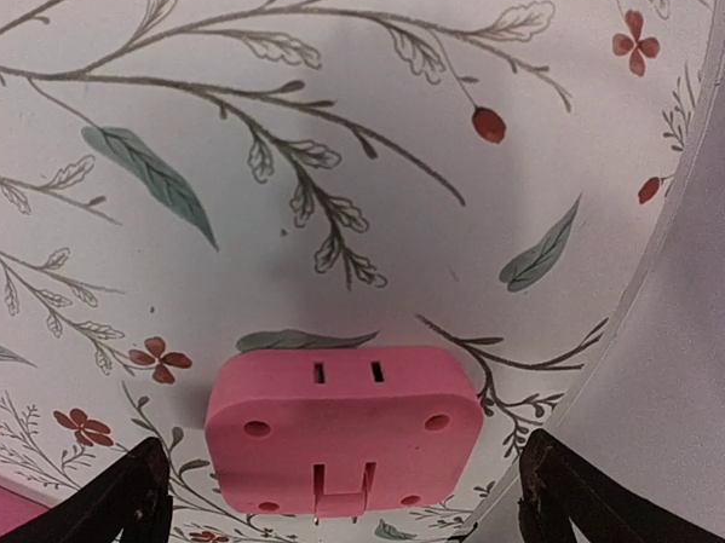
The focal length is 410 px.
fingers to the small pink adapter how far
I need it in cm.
1.7 cm
